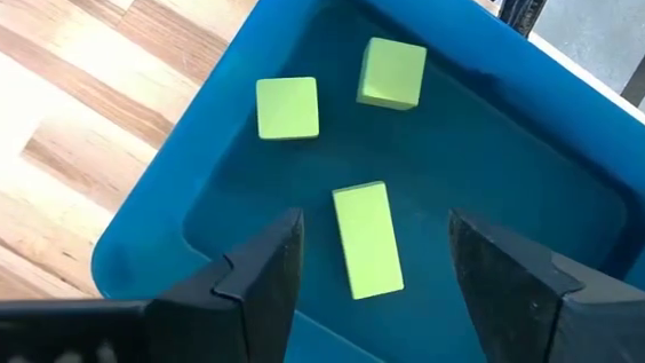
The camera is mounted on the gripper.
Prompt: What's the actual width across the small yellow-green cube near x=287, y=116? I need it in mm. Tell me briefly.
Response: Around 30 mm, I'd say.

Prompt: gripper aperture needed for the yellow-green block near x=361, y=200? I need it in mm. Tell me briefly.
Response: Looks like 28 mm.

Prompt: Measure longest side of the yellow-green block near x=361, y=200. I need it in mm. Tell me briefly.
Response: It's about 59 mm long.

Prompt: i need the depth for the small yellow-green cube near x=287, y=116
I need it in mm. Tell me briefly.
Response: The depth is 183 mm.

